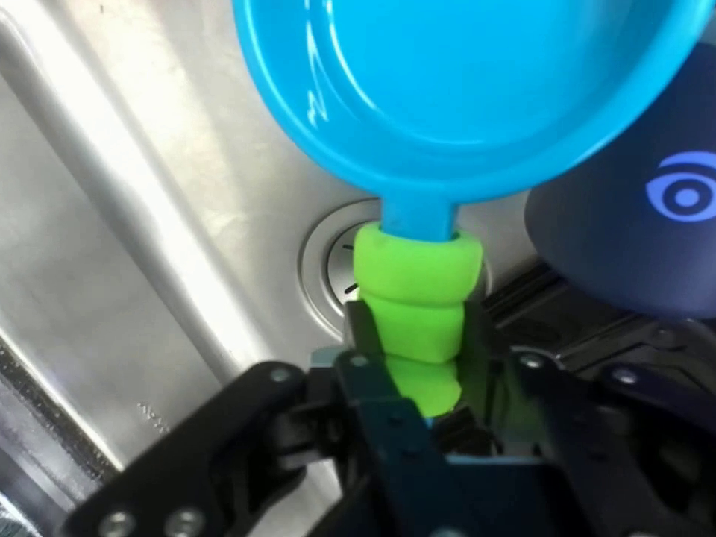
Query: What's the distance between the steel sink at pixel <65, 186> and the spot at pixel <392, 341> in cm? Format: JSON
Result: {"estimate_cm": 23.8}
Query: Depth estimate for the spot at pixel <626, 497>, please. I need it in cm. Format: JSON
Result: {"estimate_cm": 7.9}
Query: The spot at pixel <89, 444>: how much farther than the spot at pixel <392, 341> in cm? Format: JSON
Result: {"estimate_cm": 14.2}
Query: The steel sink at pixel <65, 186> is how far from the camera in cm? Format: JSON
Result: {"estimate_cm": 30.2}
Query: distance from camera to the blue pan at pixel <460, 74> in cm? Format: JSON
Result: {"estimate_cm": 17.6}
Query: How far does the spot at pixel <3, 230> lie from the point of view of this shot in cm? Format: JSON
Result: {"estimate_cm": 26.6}
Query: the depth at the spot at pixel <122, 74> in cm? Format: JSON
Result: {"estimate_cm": 30.5}
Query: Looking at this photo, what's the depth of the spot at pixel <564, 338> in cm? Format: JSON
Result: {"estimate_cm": 27.0}
